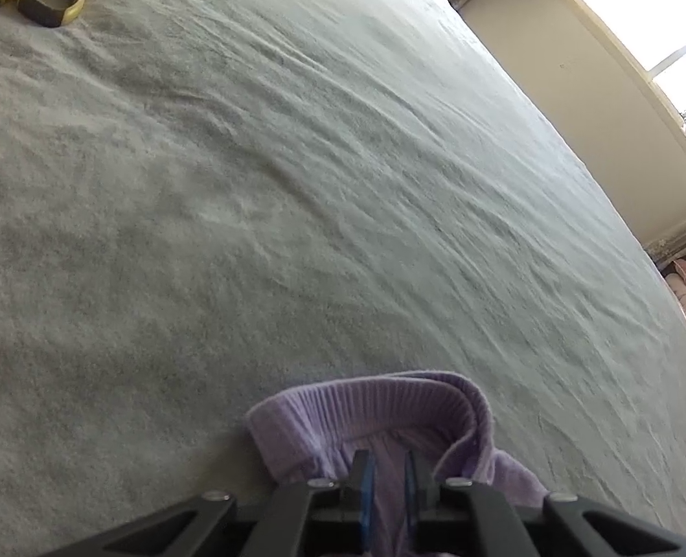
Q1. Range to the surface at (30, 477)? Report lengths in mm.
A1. ~98 mm.

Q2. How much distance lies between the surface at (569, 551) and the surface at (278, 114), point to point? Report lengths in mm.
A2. ~277 mm.

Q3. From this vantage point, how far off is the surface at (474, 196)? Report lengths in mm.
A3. ~433 mm.

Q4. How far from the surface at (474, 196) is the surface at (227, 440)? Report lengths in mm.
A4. ~352 mm.

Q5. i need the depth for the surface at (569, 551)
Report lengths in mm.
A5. ~67 mm.

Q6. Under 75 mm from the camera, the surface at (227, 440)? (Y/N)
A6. N.

